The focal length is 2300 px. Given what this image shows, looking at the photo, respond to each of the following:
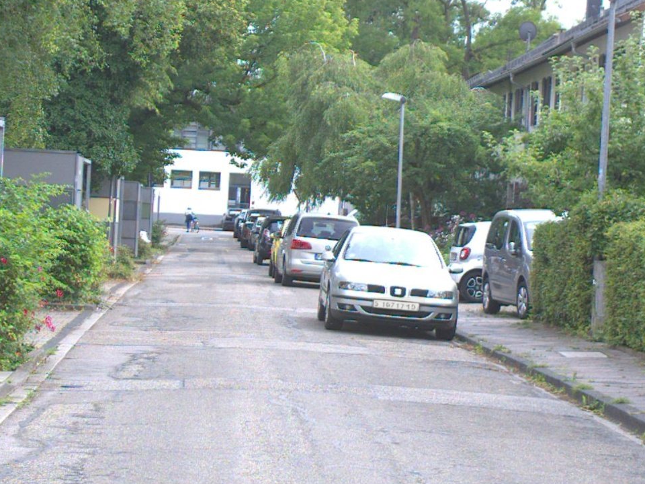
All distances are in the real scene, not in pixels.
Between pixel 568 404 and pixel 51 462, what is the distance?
758 cm

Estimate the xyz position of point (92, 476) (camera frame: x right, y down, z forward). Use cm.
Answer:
(-130, 132, 1296)

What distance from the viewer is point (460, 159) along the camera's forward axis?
6148 centimetres

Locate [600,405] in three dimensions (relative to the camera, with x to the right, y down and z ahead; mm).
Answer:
(2471, 1438, 20582)

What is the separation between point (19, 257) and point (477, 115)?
40.5m

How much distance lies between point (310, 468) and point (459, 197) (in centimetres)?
5684

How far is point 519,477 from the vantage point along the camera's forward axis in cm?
1394

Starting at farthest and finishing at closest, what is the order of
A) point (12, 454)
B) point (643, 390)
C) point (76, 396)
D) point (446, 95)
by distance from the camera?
1. point (446, 95)
2. point (643, 390)
3. point (76, 396)
4. point (12, 454)

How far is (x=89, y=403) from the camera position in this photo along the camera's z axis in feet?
58.5

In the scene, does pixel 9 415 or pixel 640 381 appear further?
pixel 640 381

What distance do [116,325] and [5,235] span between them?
25.6 feet

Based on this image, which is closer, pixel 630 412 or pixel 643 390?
pixel 630 412

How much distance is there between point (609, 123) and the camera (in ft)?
105

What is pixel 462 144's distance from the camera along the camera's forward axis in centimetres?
6101

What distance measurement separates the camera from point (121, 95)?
49048 millimetres

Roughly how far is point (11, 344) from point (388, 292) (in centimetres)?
962

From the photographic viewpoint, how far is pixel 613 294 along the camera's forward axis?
30.2 metres

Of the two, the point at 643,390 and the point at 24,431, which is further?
the point at 643,390

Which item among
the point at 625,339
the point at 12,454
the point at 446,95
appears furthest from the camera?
the point at 446,95

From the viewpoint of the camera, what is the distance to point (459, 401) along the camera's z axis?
1926 centimetres

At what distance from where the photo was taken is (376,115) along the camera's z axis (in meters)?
65.2

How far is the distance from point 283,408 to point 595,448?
2613mm

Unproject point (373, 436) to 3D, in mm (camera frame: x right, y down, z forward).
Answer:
(347, 1318, 15726)
